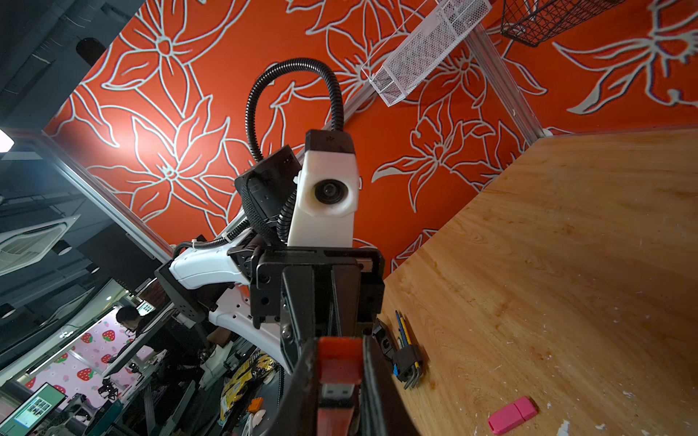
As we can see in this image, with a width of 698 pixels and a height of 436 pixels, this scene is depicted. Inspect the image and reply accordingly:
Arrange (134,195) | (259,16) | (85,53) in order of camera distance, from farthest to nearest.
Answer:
(85,53) → (134,195) → (259,16)

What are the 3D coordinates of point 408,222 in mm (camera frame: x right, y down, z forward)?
(214, 29, 784)

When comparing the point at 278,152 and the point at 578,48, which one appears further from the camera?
the point at 578,48

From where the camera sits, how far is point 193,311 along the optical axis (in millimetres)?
435

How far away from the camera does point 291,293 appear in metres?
0.161

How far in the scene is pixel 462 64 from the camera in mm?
691

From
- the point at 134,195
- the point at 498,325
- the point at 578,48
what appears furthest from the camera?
the point at 134,195

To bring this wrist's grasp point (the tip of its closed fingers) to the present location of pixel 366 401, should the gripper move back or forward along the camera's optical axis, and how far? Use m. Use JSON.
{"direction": "back", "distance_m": 0.022}

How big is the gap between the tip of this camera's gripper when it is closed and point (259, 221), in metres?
0.178

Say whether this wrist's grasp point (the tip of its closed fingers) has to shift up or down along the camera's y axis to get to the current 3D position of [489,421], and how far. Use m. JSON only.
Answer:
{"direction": "down", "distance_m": 0.204}

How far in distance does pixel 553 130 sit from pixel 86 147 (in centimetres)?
127.9

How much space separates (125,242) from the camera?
2.529 ft

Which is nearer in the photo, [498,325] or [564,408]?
[564,408]

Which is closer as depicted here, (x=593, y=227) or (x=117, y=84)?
(x=593, y=227)

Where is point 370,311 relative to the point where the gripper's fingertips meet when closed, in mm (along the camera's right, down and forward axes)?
(22, 23, 100)

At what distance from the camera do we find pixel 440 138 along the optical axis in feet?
2.411

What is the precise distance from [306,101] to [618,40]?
2.111ft

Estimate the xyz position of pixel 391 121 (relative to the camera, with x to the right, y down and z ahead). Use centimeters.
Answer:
(14.5, -24.9, 71.1)

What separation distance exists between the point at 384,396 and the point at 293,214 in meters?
0.134

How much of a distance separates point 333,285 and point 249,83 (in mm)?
654

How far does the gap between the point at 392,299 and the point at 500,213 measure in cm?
33.6

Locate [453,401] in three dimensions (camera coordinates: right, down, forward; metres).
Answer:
(0.171, 0.267, 0.371)

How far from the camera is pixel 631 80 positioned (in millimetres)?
465

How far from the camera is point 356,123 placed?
0.706 metres

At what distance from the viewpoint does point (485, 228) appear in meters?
0.598

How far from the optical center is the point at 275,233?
0.807 ft

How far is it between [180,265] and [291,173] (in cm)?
29.9
